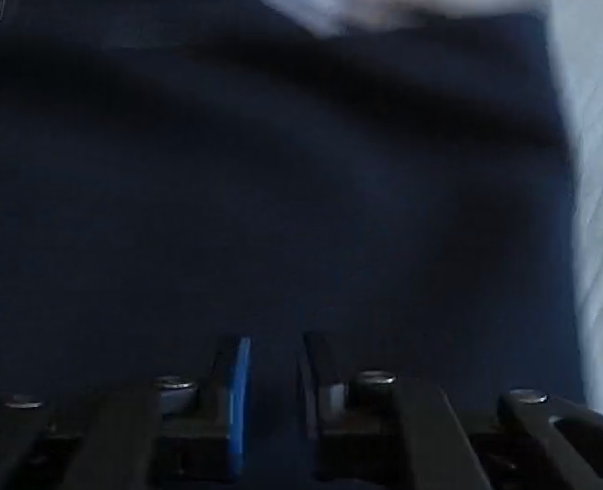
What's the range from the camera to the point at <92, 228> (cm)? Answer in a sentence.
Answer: Relative to the camera, the point at <92, 228> sits at a depth of 20.0cm.
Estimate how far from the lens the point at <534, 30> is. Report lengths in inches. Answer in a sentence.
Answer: In this image, the depth of the point at <534, 30> is roughly 10.4in.
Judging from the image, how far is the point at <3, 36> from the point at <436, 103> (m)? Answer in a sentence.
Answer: Between the point at <3, 36> and the point at <436, 103>, the distance is 0.164m.
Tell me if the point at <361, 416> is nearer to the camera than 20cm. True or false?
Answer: True
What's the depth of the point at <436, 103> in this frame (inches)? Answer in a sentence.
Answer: The range from the camera to the point at <436, 103> is 9.5in.
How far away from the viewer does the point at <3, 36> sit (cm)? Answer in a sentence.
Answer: The z-distance from the camera to the point at <3, 36> is 23.0cm.
